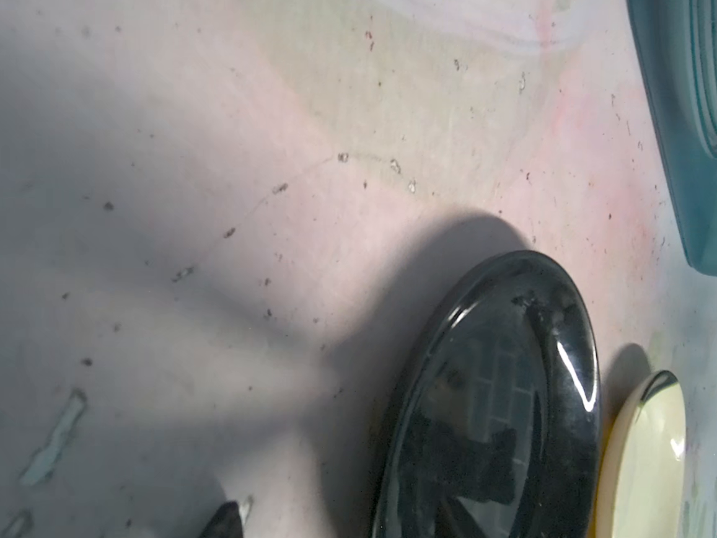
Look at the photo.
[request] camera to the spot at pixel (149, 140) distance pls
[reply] Estimated at 8.2 centimeters.
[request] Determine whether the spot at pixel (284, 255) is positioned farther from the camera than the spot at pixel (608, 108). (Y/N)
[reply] N
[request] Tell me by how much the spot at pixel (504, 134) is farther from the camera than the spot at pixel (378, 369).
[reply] 4.7 centimeters behind.
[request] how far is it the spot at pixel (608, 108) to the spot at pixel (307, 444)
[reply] About 24.6 centimeters, straight-line.
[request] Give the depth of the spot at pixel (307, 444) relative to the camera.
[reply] 10.9 centimeters, roughly.
